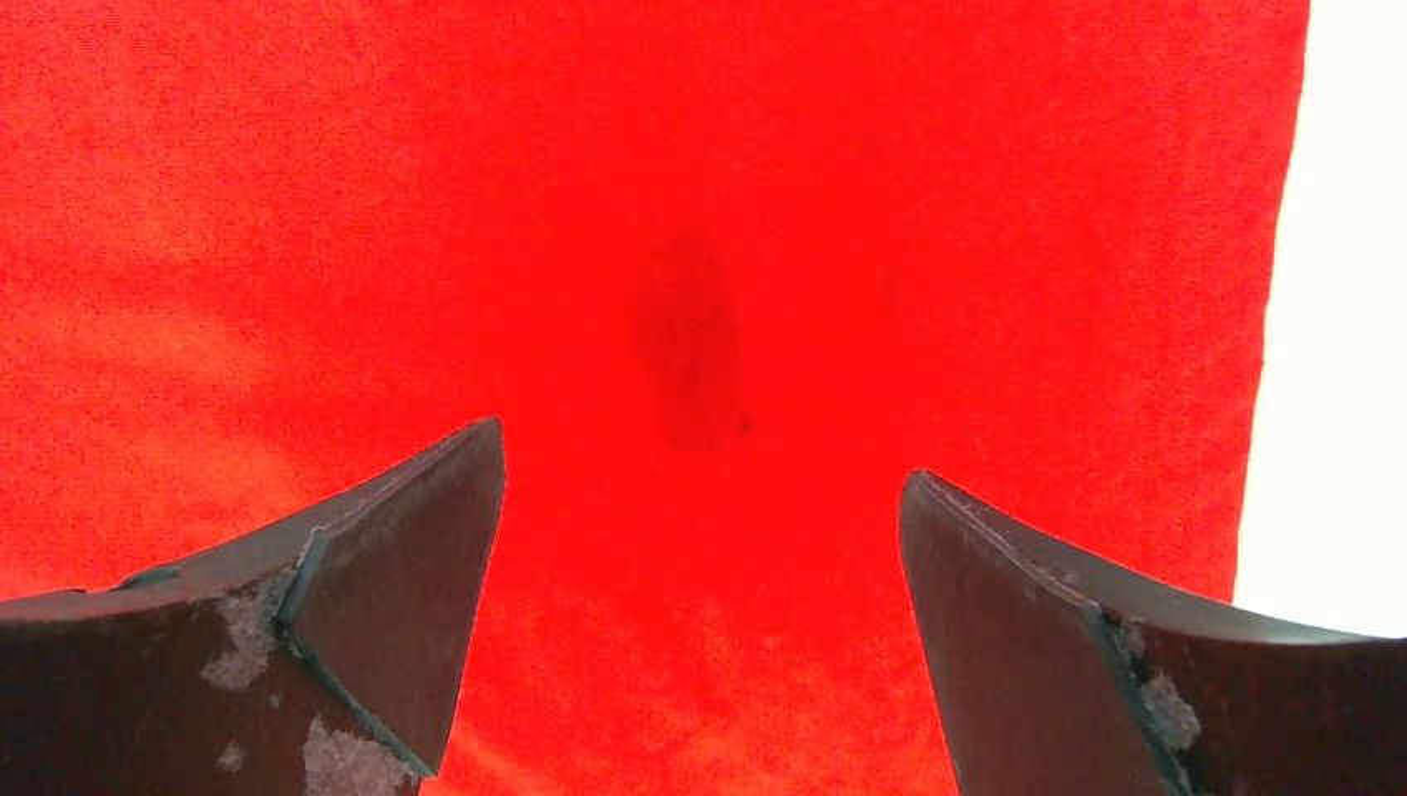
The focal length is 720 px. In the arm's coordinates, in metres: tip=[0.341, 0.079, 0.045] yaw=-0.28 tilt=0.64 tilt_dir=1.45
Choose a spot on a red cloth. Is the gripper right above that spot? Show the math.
Red cloth: pixel (813, 247)
Spot straight below the gripper: (710, 435)
Error right in the image: about 0.023 m
Error up in the image: about 0.046 m
Image right, in the arm's axes = (cos(yaw), sin(yaw)) = (cos(-0.28), sin(-0.28)) = (0.961, -0.276)
Image up, in the arm's axes = (-sin(yaw), cos(yaw)) = (0.276, 0.961)
Move = error right * image right + error up * image up = 0.023 * (0.961, -0.276) + 0.046 * (0.276, 0.961) = (0.035, 0.038) m
Goal = tip + move = (0.341, 0.079) + (0.035, 0.038) = (0.376, 0.117) m
Distance to move = sqrt(0.035^2 + 0.038^2) = 0.052 m
Lined up (within 0.02 m)? 0.052 >= 0.02, so no
